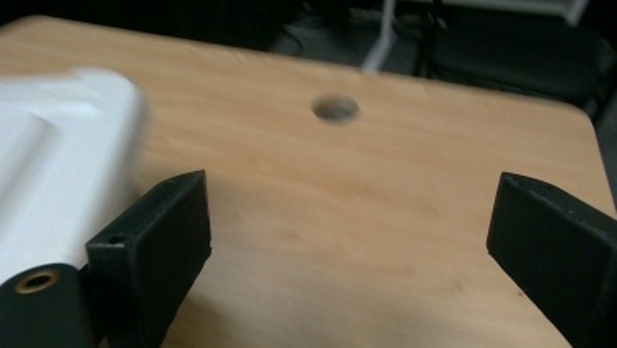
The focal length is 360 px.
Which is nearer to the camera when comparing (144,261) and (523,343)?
(144,261)

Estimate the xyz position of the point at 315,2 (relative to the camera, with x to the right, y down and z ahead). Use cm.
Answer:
(3.7, -95.5, 196.5)

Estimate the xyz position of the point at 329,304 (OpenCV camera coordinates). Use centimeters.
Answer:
(1.4, 8.5, 22.7)

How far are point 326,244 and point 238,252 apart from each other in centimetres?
6.4

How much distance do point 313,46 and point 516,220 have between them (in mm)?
1877

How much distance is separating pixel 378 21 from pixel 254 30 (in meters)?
0.705

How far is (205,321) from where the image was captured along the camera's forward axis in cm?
22.3

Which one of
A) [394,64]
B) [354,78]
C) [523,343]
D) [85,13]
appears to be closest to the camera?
[523,343]

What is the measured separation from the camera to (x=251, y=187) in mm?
301

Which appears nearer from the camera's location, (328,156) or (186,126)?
(328,156)

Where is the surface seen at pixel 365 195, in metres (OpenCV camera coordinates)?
(0.047, 0.018, 0.290)

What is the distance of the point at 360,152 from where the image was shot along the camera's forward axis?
32.8cm

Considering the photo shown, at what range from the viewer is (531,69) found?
78.3 centimetres

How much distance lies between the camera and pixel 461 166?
30.9 cm

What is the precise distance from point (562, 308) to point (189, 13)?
5.344 ft

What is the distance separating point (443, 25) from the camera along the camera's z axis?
95.3 cm

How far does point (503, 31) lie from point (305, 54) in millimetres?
1037

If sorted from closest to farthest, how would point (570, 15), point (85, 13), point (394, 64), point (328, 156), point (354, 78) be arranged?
point (328, 156), point (354, 78), point (85, 13), point (570, 15), point (394, 64)

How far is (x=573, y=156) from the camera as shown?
0.312 meters

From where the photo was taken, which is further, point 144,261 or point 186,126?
point 186,126

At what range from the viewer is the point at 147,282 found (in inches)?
2.60

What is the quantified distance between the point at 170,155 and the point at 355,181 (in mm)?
175

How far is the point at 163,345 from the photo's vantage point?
21.3 cm
